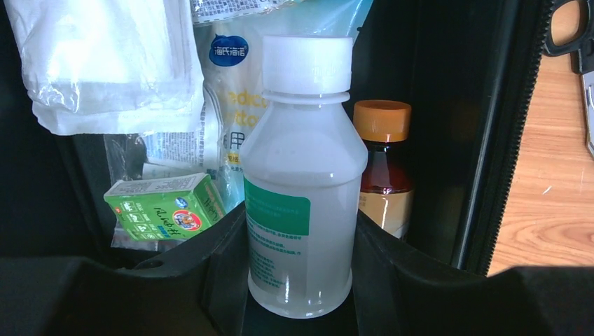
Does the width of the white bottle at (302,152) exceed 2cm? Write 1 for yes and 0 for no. 1
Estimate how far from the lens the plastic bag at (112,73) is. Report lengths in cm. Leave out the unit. 13.4
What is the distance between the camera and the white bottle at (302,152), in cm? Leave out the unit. 9.5
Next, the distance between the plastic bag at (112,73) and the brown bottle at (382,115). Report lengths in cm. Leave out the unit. 12.4
